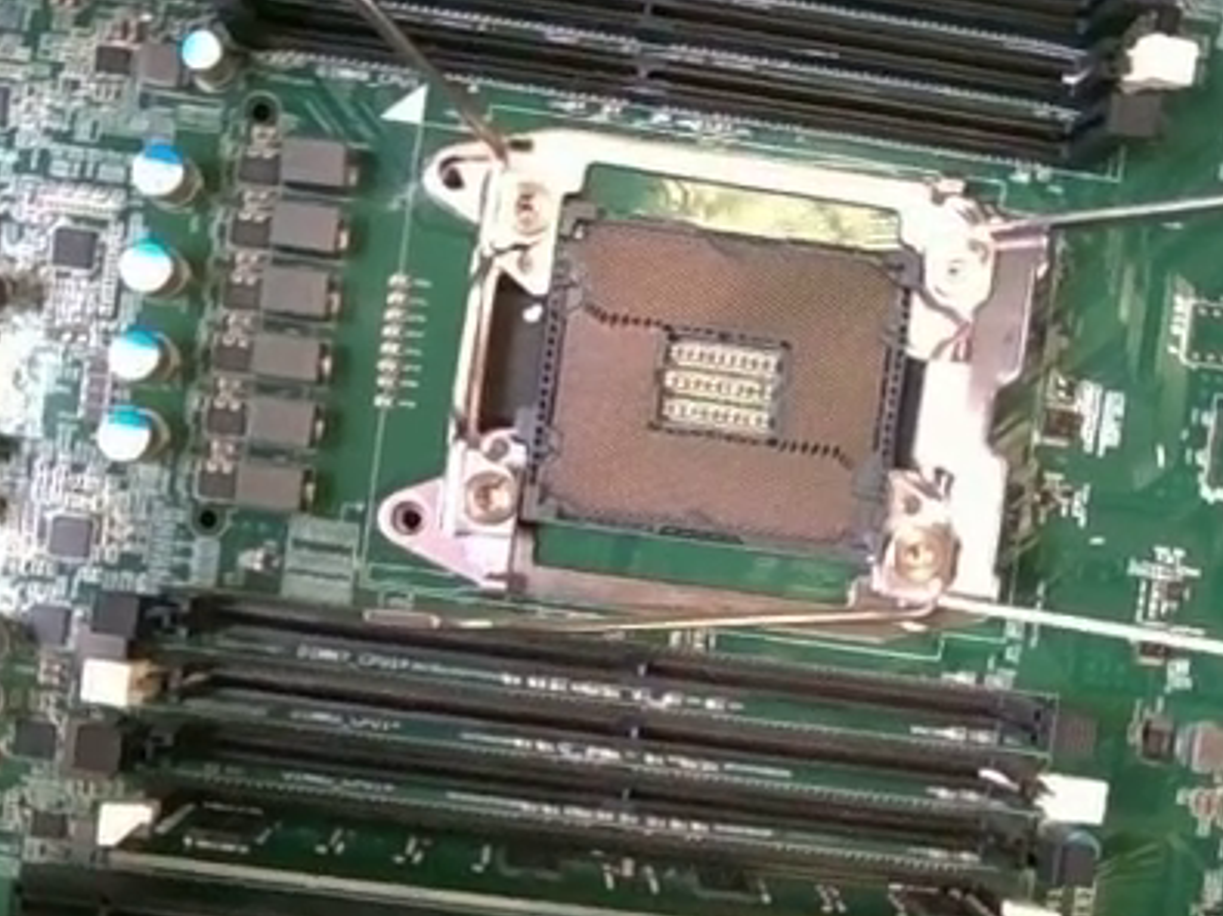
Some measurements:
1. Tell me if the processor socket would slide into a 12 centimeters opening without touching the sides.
Yes
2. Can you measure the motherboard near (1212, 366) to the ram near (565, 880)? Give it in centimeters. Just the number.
13.8
